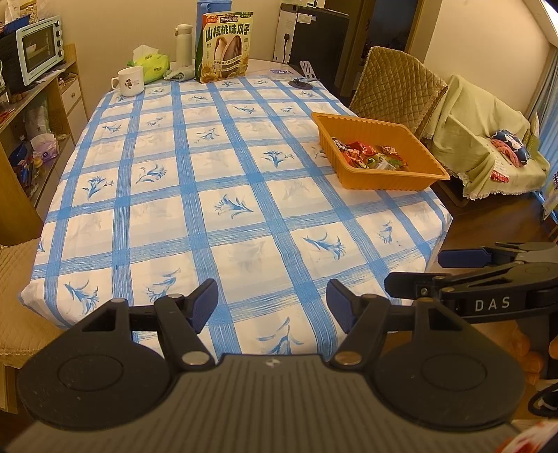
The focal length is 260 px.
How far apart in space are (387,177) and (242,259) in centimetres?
31.0

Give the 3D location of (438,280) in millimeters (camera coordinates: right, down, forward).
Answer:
(108, 39, 141)

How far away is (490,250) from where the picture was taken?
18.1cm

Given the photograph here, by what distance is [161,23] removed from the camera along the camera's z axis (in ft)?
3.414

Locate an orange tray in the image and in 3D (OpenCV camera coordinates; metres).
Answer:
(384, 181), at (0.216, -0.075, 0.466)

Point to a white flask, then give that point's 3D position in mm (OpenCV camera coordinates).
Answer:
[184,45], at (-342, -679, 803)

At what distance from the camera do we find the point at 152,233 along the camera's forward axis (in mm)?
354

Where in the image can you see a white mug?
(130, 81)

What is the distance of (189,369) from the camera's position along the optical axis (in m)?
0.055

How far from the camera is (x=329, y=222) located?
41.4 centimetres

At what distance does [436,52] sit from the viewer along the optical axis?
1.516m

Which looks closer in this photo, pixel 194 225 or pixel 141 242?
pixel 141 242

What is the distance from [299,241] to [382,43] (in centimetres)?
316.8

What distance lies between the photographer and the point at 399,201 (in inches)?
18.86

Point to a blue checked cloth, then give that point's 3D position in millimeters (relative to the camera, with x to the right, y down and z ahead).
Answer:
(216, 181), at (-96, -68, 442)

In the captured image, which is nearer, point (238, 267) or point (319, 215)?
point (238, 267)

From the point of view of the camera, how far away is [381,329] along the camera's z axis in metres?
0.070

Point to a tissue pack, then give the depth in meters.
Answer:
[150, 63], 0.714 meters

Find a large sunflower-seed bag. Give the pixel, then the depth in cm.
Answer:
(225, 47), 70.5 cm

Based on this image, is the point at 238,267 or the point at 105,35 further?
the point at 105,35

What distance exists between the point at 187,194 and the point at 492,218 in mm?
2542

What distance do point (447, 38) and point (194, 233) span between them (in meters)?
2.457

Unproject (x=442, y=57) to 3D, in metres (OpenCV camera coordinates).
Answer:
(1.465, -1.404, 1.542)
